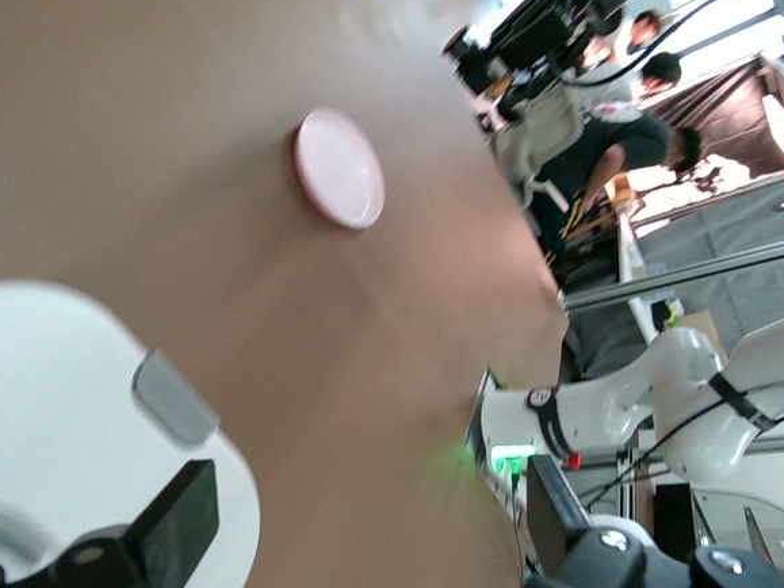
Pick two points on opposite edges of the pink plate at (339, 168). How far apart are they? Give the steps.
True span ≈ 18.7 cm
Edge pixels: (310, 113), (367, 227)
Apparent span = √((367 − 310)² + (227 − 113)²) = 127 px
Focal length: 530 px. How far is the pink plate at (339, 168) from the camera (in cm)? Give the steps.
Distance from the camera = focal length × true span / apparent span = 530 × 18.7 / 127 = 78.0 cm
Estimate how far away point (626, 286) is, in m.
1.493
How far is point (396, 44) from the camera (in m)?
1.102
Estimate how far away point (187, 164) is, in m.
0.574
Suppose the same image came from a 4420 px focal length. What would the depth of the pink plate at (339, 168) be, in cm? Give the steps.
Distance from the camera = focal length × true span / apparent span = 4420 × 18.7 / 127 = 650.8 cm
